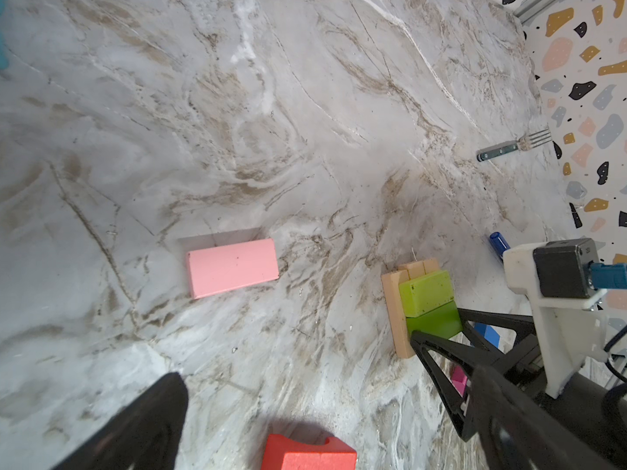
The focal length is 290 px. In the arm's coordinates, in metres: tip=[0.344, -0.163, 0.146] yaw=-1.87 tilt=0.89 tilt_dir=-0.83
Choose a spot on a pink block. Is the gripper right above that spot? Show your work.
Pink block: at (226, 267)
Where the gripper would land: (222, 347)
Offset right in the picture ≈ -0.006 m
Offset up in the picture ≈ 0.050 m
Picture right, in the arm's axes = (cos(yaw), sin(yaw)) = (cos(-1.87), sin(-1.87)) = (-0.295, -0.956)
Picture up, in the arm's axes = (-sin(yaw), cos(yaw)) = (0.956, -0.295)
Move = offset right * picture right + offset up * picture up = -0.006 * (-0.295, -0.956) + 0.050 * (0.956, -0.295) = (0.050, -0.009) m
Goal = tip + move = (0.344, -0.163) + (0.050, -0.009) = (0.394, -0.172) m
Distance to move = sqrt(0.050^2 + (-0.009)^2) = 0.051 m
Lined up (within 0.02 m)? 0.051 >= 0.02, so no
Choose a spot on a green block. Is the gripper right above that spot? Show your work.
Green block: at (427, 292)
Where the gripper would land: (222, 347)
Offset right in the picture ≈ 0.179 m
Offset up in the picture ≈ 0.037 m
Picture right, in the arm's axes = (cos(yaw), sin(yaw)) = (cos(-1.87), sin(-1.87)) = (-0.295, -0.956)
Picture up, in the arm's axes = (-sin(yaw), cos(yaw)) = (0.956, -0.295)
Move = offset right * picture right + offset up * picture up = 0.179 * (-0.295, -0.956) + 0.037 * (0.956, -0.295) = (-0.017, -0.182) m
Goal = tip + move = (0.344, -0.163) + (-0.017, -0.182) = (0.327, -0.345) m
Distance to move = sqrt((-0.017)^2 + (-0.182)^2) = 0.183 m
Lined up (within 0.02 m)? 0.183 >= 0.02, so no
